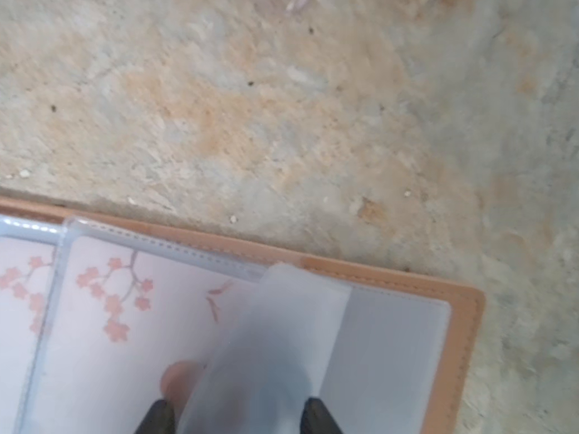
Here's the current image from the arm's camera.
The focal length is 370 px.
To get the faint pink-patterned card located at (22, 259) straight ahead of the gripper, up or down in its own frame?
Move up.
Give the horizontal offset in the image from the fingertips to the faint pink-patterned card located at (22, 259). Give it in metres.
Maybe 0.057 metres to the left.
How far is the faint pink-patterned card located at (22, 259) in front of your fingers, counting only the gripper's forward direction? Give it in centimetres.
About 2.0 centimetres along the axis.
